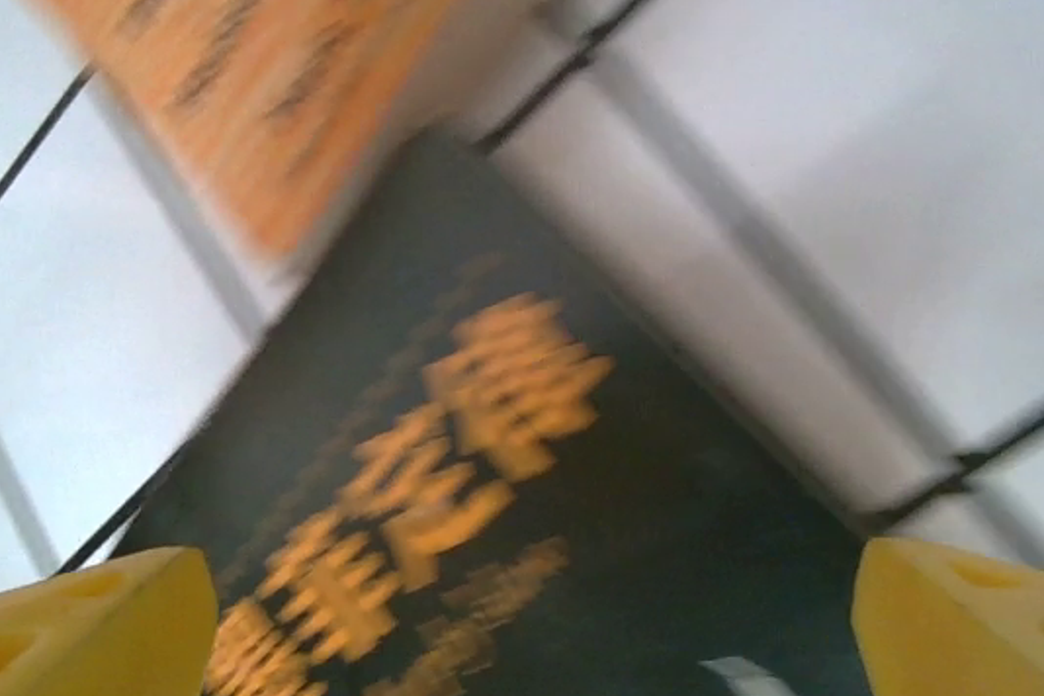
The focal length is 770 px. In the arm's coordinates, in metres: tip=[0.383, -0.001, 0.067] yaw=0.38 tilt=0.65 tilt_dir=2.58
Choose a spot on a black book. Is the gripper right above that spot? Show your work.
Black book: at (491, 534)
Spot straight below the gripper: (632, 512)
Error right in the image ≈ -0.026 m
Error up in the image ≈ -0.006 m
Image right, in the arm's axes = (cos(yaw), sin(yaw)) = (cos(0.38), sin(0.38)) = (0.929, 0.371)
Image up, in the arm's axes = (-sin(yaw), cos(yaw)) = (-0.371, 0.929)
Move = error right × image right + error up × image up = -0.026 × (0.929, 0.371) + (-0.006) × (-0.371, 0.929) = (-0.022, -0.015) m
Target = tip + move = (0.383, -0.001) + (-0.022, -0.015) = (0.361, -0.016) m
Length of the move = √((-0.022)² + (-0.015)²) = 0.027 m
Lined up (within 0.02 m)? 0.027 ≥ 0.02, so no
